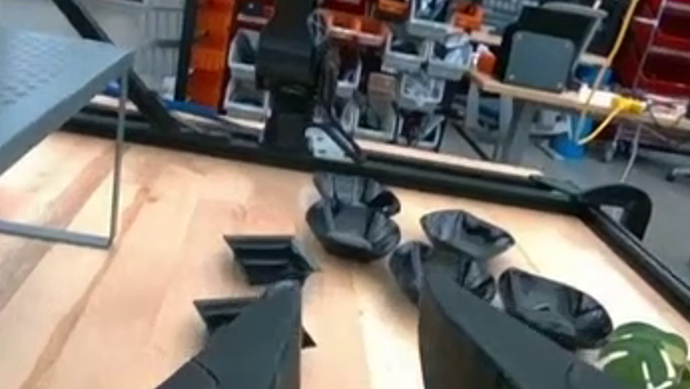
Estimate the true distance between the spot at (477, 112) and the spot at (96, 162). 8.9 feet.
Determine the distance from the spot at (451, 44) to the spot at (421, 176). 5.4 feet.
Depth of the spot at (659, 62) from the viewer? 12.0 feet.
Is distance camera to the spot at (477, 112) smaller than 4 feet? No.
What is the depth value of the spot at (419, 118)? 8.0 feet.
